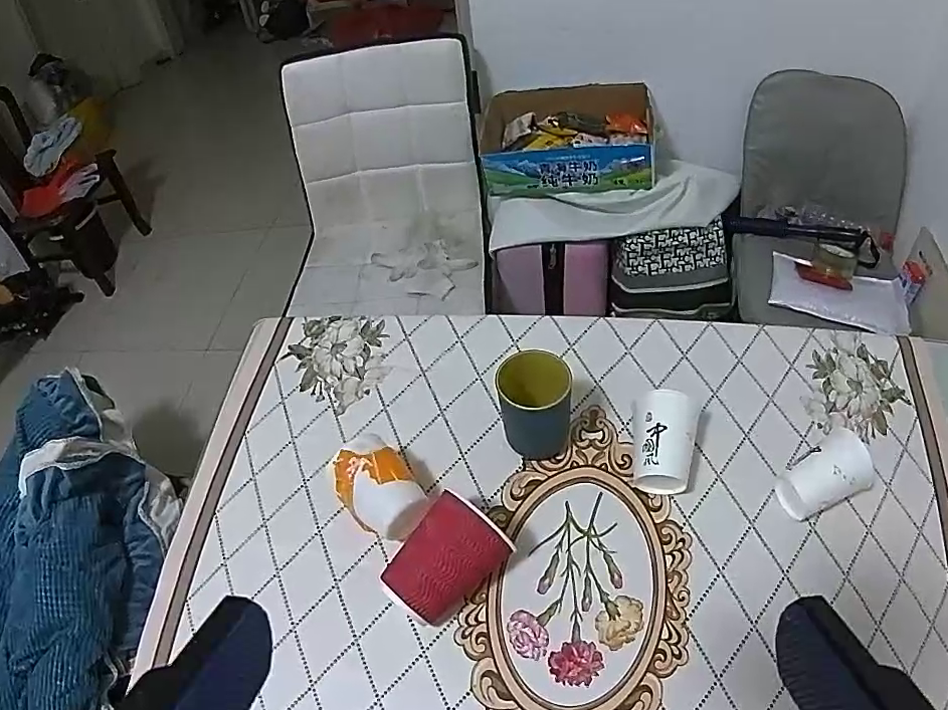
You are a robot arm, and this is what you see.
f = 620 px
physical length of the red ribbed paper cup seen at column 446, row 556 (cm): 10.9
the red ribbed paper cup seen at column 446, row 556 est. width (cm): 7.6
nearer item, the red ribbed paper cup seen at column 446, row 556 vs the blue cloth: red ribbed paper cup
